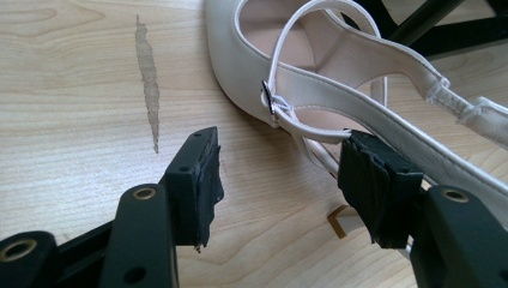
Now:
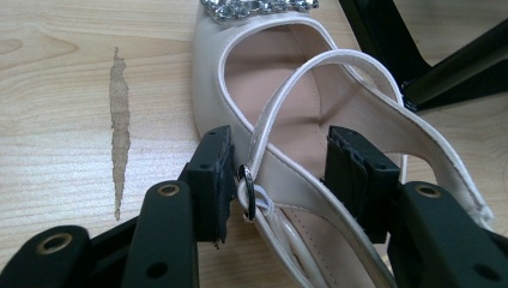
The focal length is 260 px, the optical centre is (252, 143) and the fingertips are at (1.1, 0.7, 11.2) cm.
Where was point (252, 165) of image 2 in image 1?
[269, 78]
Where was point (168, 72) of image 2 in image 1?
[184, 35]
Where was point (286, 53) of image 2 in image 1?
[282, 16]
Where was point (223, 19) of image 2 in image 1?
out of view
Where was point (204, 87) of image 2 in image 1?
[220, 40]
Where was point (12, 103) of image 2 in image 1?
[56, 61]
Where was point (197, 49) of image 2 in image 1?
[210, 12]
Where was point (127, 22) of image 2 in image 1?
out of view
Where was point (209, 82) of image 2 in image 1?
[225, 34]
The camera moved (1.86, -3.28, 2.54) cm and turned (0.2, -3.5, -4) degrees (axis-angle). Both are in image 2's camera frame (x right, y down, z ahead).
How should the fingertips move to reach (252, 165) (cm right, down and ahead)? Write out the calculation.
Same point in image 1: (269, 78)
Lens distortion: small
Corrected for the turn = (269, 78) rotated by (-0.2, 3.5, 4) degrees = (290, 80)
Shift in y = 80 − 165 = -85 px
Pixels from centre = 80 − 143 = -63 px
Depth = (focal length × move down − pixels from centre × move ahead) ÷ shift = (260 × (-3.28) − (-63) × 2.54) ÷ (-85) = (-852.8 − (-160.02)) ÷ (-85) = -692.78 ÷ (-85) = 8.2 cm
Right of the camera = (x − centre x) × depth ÷ focal length = (252 − 252) × 8.2 ÷ 260 = 0.0 cm
Down from the camera = (y − centre y) × depth ÷ focal length = (165 − 143) × 8.2 ÷ 260 = 0.7 cm
From the fingertips = (right, down, depth) − fingertips = (0.0, 0.7, 8.2) − (1.1, 0.7, 11.2) = (-1.1, 0.0, -3.0) cm
Would the fingertips close on that exact spot? maybe
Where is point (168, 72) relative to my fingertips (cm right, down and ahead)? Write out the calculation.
Same point in image 1: (184, 35)
Lens distortion: small
Corrected for the turn = (184, 35) rotated by (-0.2, 3.5, 4) degrees = (208, 34)
Shift in x = 208 − 168 = 40 px
Pixels from centre = 208 − 252 = -44 px
Depth = (focal length × move right − pixels from centre × move ahead) ÷ shift = (260 × 1.86 − (-44) × 2.54) ÷ 40 = (483.6 − (-111.76)) ÷ 40 = 595.36 ÷ 40 = 14.9 cm
Right of the camera = (x − centre x) × depth ÷ focal length = (168 − 252) × 14.9 ÷ 260 = -4.8 cm
Down from the camera = (y − centre y) × depth ÷ focal length = (72 − 143) × 14.9 ÷ 260 = -4.1 cm
From the fingertips = (right, down, depth) − fingertips = (-4.8, -4.1, 14.9) − (1.1, 0.7, 11.2) = (-5.9, -4.8, 3.7) cm
Would the fingertips close on that exact spot? no
